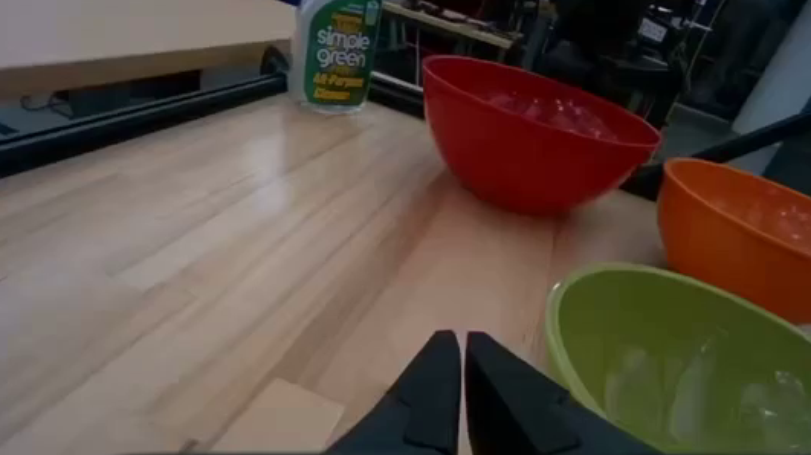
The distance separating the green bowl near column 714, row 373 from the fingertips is 247mm.
